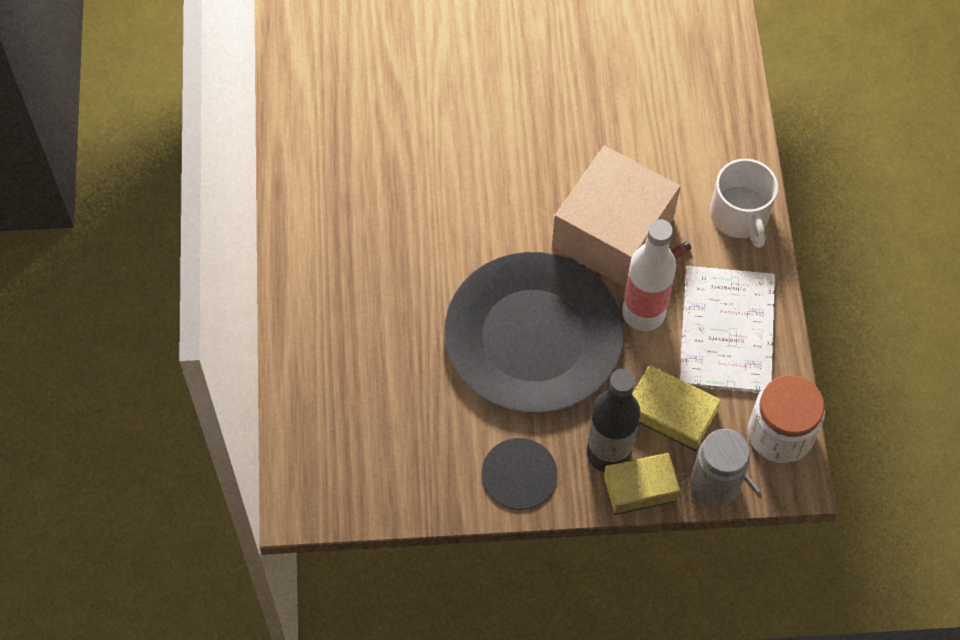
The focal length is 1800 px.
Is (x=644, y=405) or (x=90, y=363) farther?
(x=90, y=363)

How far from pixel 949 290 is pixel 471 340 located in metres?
1.14

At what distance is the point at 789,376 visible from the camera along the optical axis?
2.34 meters

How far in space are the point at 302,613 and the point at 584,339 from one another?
78.3cm

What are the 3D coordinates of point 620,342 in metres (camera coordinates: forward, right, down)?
(2.450, 0.191, 0.031)

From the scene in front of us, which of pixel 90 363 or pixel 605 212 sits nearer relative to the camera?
pixel 605 212

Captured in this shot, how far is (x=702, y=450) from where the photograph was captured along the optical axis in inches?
89.55

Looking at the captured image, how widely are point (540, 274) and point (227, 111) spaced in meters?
0.53

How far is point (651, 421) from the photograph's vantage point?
2392 millimetres

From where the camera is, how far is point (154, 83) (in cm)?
339.8

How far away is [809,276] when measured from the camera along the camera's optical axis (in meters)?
3.23

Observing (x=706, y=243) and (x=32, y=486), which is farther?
(x=32, y=486)

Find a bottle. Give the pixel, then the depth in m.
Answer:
(650, 279), 2.351 m

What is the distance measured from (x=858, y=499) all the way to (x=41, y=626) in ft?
4.49

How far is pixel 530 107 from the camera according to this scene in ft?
8.66

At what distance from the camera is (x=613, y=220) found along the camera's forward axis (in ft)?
8.05

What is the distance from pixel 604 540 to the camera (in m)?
3.00

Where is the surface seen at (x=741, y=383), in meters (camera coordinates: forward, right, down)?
(2.435, 0.353, 0.086)
